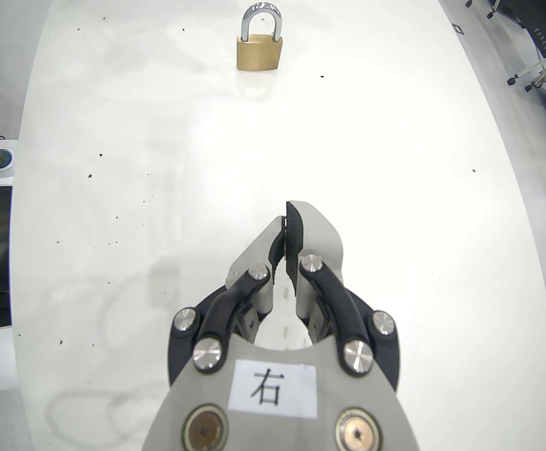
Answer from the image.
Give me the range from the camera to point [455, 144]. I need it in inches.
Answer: 10.1 in
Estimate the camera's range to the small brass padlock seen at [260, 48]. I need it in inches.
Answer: 7.8 in
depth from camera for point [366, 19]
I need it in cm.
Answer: 27.6 cm
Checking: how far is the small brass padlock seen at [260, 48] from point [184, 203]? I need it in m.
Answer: 0.171 m
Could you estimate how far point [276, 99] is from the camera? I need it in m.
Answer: 0.218 m
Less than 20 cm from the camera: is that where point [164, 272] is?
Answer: yes
